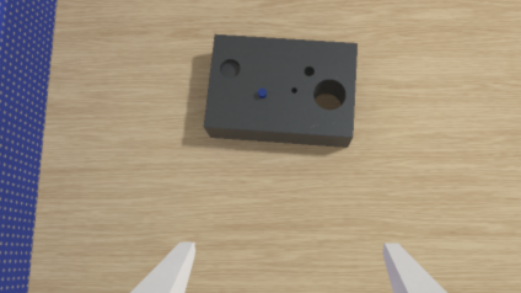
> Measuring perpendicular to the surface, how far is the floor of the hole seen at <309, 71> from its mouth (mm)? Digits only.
12
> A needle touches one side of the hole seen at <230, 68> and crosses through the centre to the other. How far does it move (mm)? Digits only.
20
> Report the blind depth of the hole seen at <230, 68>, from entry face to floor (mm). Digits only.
7
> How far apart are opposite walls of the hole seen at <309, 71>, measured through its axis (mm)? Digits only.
10
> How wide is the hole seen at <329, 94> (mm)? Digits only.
30
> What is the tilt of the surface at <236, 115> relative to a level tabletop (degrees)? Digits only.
0
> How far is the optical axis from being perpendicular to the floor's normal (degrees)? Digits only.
75
